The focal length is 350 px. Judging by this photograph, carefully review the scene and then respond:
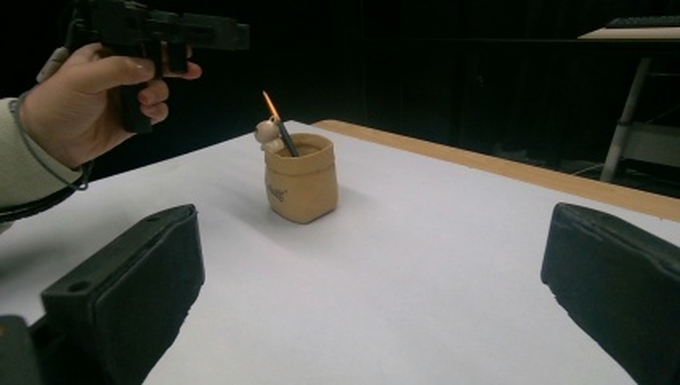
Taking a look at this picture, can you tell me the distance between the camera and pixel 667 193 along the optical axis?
1592 millimetres

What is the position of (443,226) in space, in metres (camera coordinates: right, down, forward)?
(0.106, 0.035, 0.353)

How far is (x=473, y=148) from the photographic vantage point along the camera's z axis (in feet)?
5.54

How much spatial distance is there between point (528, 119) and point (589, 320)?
7.290 feet

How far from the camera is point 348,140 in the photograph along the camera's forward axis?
60.2cm

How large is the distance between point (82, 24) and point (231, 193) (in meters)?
0.23

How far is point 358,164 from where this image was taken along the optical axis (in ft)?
1.66

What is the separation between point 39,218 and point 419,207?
451mm

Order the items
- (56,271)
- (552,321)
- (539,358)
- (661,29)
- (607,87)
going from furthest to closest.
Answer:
1. (607,87)
2. (661,29)
3. (56,271)
4. (552,321)
5. (539,358)

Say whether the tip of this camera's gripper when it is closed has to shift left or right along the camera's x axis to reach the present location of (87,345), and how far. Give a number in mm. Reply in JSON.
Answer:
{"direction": "left", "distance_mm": 49}

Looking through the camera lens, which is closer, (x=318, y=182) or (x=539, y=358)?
(x=539, y=358)

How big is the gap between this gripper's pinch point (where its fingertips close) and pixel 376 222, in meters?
0.26

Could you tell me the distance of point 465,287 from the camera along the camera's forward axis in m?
0.28

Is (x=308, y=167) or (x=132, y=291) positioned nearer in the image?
(x=132, y=291)

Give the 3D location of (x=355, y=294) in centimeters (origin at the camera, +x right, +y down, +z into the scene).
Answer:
(1.3, 8.2, 27.8)

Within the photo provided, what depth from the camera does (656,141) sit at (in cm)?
133.3

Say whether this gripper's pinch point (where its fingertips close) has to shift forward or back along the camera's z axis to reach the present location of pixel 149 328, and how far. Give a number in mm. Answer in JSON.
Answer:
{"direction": "back", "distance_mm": 46}

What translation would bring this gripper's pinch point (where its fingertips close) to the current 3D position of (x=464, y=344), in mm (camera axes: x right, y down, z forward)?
(74, 94, 118)

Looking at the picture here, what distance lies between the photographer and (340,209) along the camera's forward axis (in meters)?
0.40

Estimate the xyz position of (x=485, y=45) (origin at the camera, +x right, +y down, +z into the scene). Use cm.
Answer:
(47.5, -47.7, 112.9)

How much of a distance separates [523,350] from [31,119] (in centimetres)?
40.2

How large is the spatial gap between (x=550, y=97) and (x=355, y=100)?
1.08m

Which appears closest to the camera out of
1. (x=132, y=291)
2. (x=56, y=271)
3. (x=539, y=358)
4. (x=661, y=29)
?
(x=132, y=291)

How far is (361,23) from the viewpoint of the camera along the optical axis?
57.84 inches

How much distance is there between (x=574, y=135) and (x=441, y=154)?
171.4cm

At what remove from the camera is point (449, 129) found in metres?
1.62

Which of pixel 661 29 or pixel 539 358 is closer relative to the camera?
pixel 539 358
